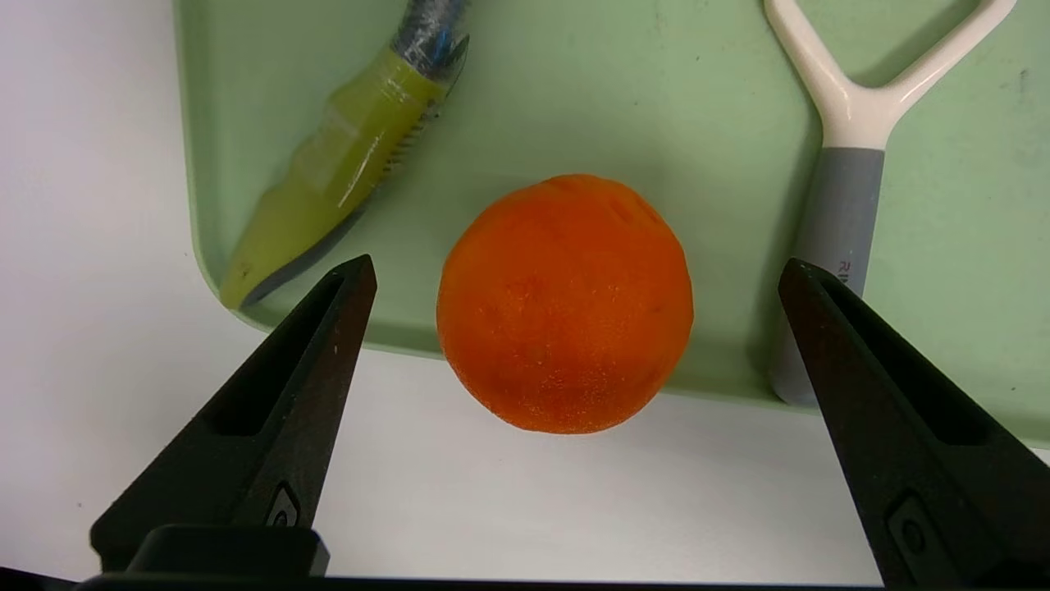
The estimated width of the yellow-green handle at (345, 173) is 2.9 centimeters.
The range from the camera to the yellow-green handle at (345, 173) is 17.7 centimeters.
